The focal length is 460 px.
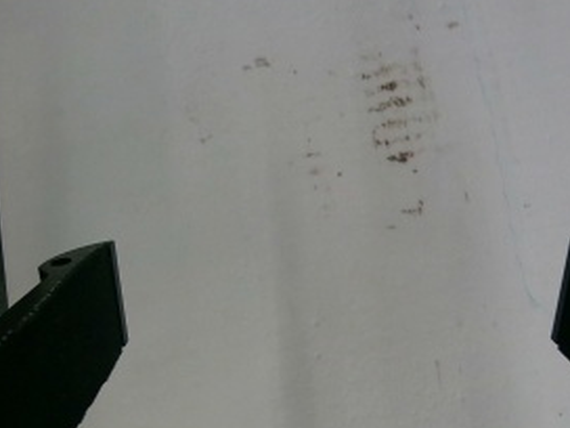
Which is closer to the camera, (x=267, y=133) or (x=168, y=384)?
(x=168, y=384)

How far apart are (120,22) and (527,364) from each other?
323 mm

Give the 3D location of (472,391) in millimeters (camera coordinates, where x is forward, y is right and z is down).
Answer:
(267, 112, 106)

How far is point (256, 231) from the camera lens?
10.62 inches

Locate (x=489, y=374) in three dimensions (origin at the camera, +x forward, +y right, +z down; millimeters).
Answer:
(269, 123, 96)

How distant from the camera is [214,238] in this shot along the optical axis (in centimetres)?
26.7

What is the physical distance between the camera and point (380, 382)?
0.263 meters

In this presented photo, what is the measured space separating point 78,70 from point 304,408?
0.787 ft

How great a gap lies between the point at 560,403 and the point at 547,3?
0.844ft

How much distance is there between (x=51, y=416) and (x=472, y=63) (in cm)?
30.1

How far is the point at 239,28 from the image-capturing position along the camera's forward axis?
0.285 meters

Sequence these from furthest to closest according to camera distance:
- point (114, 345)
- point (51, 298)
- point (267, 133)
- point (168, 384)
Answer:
point (267, 133) → point (168, 384) → point (114, 345) → point (51, 298)

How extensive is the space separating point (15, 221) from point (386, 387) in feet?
0.771

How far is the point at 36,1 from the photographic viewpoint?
27.9cm

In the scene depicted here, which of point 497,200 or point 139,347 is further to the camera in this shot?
point 497,200

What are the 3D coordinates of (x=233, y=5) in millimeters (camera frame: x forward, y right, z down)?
(287, -32, -130)

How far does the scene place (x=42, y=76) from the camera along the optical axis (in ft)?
0.896

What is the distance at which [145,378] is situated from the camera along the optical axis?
0.255 metres

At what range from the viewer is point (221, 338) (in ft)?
0.854

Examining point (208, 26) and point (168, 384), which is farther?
point (208, 26)

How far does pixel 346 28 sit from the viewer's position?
290mm

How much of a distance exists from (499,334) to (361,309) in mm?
87

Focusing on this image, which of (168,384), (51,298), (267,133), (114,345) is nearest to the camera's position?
(51,298)
